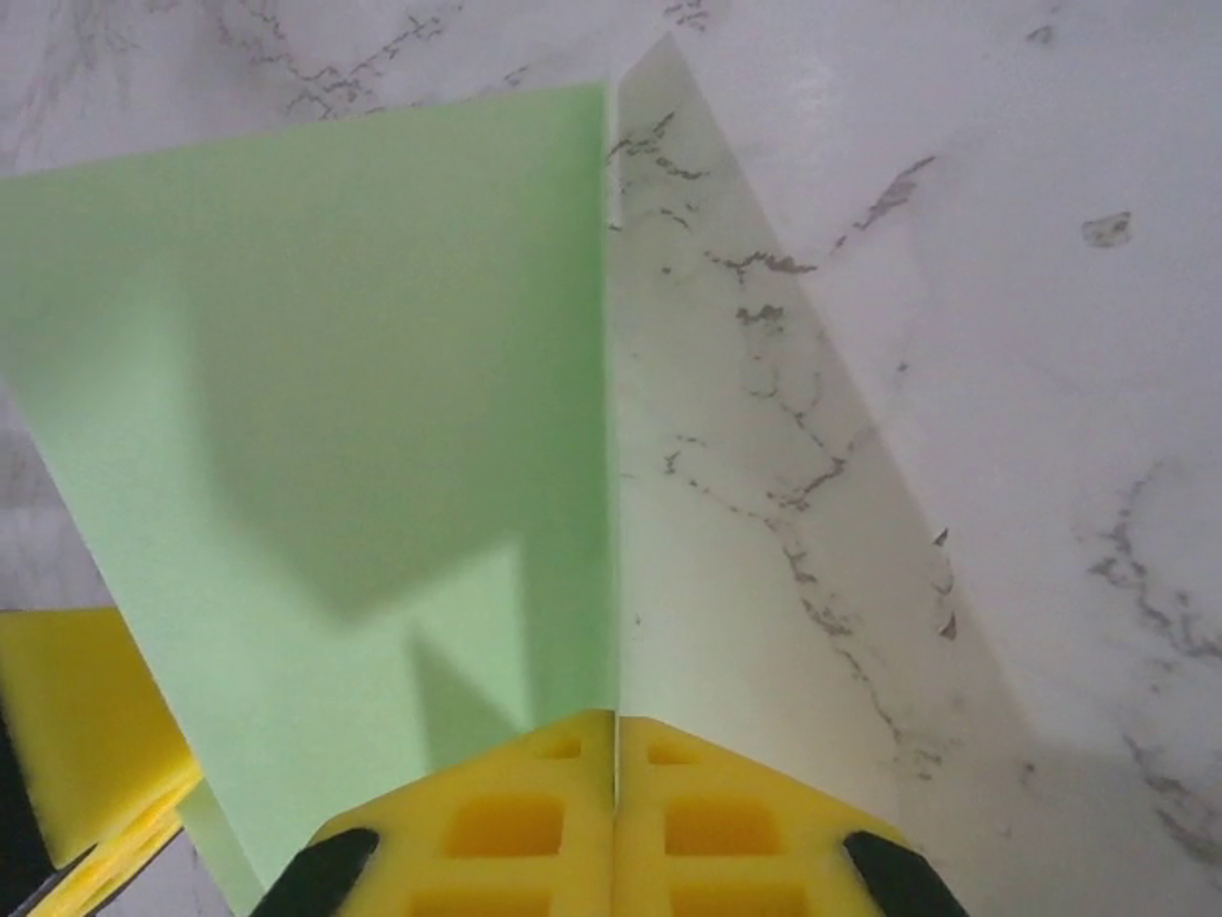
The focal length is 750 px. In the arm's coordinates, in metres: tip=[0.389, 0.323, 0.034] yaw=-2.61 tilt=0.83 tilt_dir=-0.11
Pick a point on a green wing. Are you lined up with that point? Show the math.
Green wing: pixel (344, 421)
Spot straight below the gripper: (703, 719)
Offset right in the image: about -0.037 m
Offset up in the image: about 0.042 m
Image right, in the arm's axes = (cos(yaw), sin(yaw)) = (cos(-2.61), sin(-2.61)) = (-0.862, -0.507)
Image up, in the arm's axes = (-sin(yaw), cos(yaw)) = (0.507, -0.862)
Move = offset right * image right + offset up * image up = -0.037 * (-0.862, -0.507) + 0.042 * (0.507, -0.862) = (0.053, -0.017) m
Target = tip + move = (0.389, 0.323) + (0.053, -0.017) = (0.442, 0.306) m
Distance to move = sqrt(0.053^2 + (-0.017)^2) = 0.056 m
Lined up (within 0.02 m)? 0.056 >= 0.02, so no
